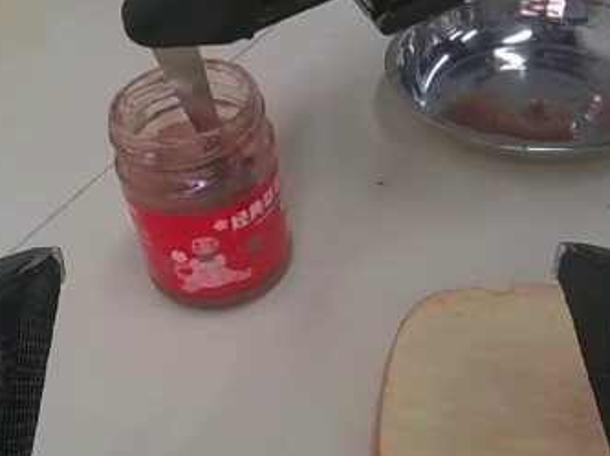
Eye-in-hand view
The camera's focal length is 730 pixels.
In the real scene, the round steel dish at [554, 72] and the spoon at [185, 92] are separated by 206 millimeters, point to point.
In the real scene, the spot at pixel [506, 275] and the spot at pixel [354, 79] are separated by 149 millimeters, point to point.
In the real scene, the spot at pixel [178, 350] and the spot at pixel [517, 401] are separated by 116 millimeters, point to point.
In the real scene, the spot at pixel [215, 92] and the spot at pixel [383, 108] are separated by 133 millimeters, point to point.
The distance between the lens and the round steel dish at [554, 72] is 362 millimeters.
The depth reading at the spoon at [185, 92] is 238 millimeters.
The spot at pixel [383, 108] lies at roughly 356 millimeters from the camera.
